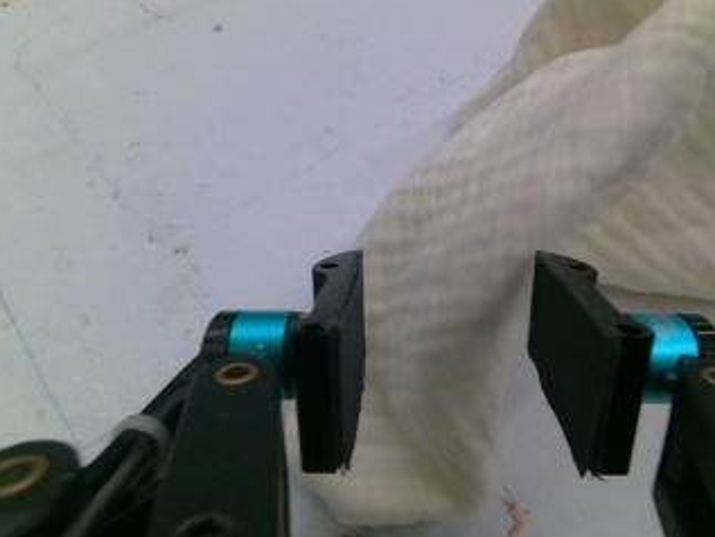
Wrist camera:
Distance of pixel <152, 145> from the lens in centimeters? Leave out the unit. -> 23.2
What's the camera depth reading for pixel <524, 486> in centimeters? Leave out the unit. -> 14.8
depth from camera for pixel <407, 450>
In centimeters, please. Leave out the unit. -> 14.7
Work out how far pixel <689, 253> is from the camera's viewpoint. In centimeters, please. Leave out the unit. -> 16.0
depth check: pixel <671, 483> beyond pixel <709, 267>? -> Nope
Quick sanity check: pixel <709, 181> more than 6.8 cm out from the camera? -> Yep
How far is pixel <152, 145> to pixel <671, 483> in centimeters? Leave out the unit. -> 23.2
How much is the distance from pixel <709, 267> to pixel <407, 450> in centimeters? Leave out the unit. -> 12.3
